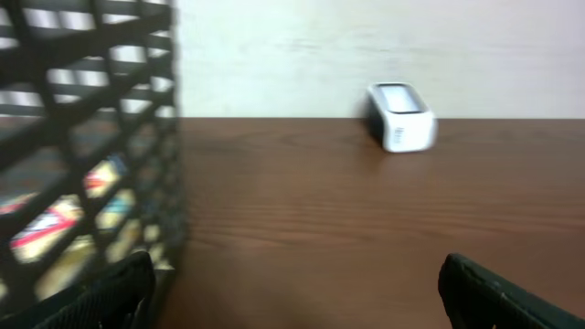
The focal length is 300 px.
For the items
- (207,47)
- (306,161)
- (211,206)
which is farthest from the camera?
(207,47)

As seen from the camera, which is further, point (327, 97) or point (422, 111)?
point (327, 97)

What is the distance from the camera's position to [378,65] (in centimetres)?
56.7

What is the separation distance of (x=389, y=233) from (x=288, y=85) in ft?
1.14

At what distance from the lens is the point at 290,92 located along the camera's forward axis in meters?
0.58

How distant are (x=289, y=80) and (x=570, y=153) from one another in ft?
1.73

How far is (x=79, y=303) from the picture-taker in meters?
0.07

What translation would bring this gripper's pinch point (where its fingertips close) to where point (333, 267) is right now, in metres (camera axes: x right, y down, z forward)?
(0.040, 0.070, 0.204)

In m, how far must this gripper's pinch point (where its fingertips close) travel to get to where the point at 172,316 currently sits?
0.21

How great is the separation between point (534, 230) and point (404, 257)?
18.0 cm

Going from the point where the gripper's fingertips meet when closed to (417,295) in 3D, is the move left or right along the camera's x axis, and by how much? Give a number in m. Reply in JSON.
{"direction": "right", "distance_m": 0.116}

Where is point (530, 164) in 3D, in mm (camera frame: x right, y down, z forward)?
(391, 0, 486)

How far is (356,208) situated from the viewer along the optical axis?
1.233 ft

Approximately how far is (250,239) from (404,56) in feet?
1.49

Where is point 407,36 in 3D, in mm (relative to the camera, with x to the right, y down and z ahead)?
(209, -238, 545)

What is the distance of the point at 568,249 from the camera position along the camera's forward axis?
331 mm

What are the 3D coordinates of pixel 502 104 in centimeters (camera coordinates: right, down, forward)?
(45.3, -13.1, 64.0)

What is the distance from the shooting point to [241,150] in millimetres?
483

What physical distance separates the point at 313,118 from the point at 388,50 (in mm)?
189

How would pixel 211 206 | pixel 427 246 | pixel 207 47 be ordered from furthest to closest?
pixel 207 47 > pixel 211 206 > pixel 427 246

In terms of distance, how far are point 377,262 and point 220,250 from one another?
0.16 metres

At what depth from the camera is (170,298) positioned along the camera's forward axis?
0.26 metres

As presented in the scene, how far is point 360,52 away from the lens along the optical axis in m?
0.55

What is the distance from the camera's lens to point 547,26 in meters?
0.56

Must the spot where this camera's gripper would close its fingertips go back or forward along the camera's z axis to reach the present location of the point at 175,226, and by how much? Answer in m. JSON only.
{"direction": "forward", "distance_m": 0.166}

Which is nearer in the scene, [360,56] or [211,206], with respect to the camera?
[211,206]
